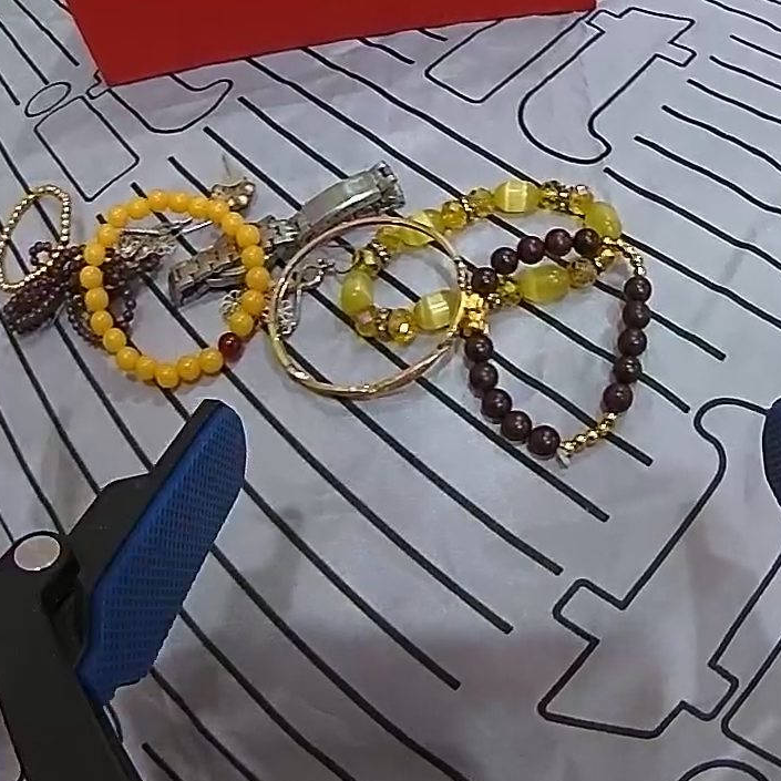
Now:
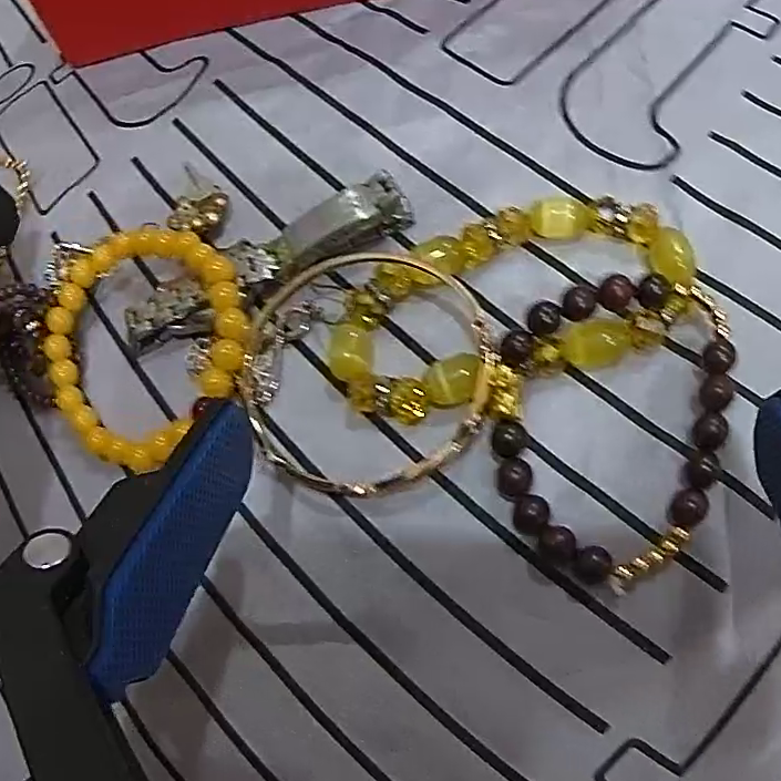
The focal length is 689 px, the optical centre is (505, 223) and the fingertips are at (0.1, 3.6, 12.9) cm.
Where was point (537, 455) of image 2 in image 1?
[499, 364]
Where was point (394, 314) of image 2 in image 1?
[389, 267]
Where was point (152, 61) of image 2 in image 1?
[181, 82]
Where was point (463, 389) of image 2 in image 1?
[444, 317]
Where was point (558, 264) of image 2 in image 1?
[515, 230]
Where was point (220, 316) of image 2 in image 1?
[249, 272]
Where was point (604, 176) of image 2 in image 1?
[552, 169]
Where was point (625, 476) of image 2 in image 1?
[568, 378]
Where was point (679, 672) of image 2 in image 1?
[617, 528]
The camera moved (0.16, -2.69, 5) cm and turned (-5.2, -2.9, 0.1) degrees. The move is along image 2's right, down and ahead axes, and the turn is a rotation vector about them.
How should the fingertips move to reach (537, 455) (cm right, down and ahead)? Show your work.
In image 1: (499, 364)
Lens distortion: small
With the camera's turn undone = (499, 364) rotated by (5.2, 2.9, -0.1) degrees = (534, 300)
Parallax in y = 300 − 455 = -155 px
Pixels from centre = 300 − 223 = 77 px
Depth = (focal length × move down − pixels from centre × move ahead) ÷ parallax = (689 × (-2.69) − 77 × 5) ÷ (-155) = (-1853.41 − 385) ÷ (-155) = -2238.41 ÷ (-155) = 14.4 cm
Right of the camera ≈ 0.7 cm
Down from the camera ≈ 5.1 cm
Offset = (right, down, depth) − fingertips = (0.7, 5.1, 14.4) − (0.1, 3.6, 12.9) = (0.6, 1.5, 1.5) cm
Between the fingers? no
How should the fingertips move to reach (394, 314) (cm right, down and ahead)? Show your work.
In image 1: (389, 267)
Lens distortion: small
With the camera's turn undone = (389, 267) rotated by (5.2, 2.9, -0.1) degrees = (425, 204)
Parallax in y = 204 − 314 = -110 px
Pixels from centre = 204 − 223 = -19 px
Depth = (focal length × move down − pixels from centre × move ahead) ÷ parallax = (689 × (-2.69) − (-19) × 5) ÷ (-110) = (-1853.41 − (-95)) ÷ (-110) = -1758.41 ÷ (-110) = 16.0 cm
Right of the camera = (x − centre x) × depth ÷ focal length = (394 − 505) × 16.0 ÷ 689 = -2.6 cm
Down from the camera = (y − centre y) × depth ÷ focal length = (314 − 223) × 16.0 ÷ 689 = 2.1 cm
Offset = (right, down, depth) − fingertips = (-2.6, 2.1, 16.0) − (0.1, 3.6, 12.9) = (-2.7, -1.5, 3.1) cm
Between the fingers? no
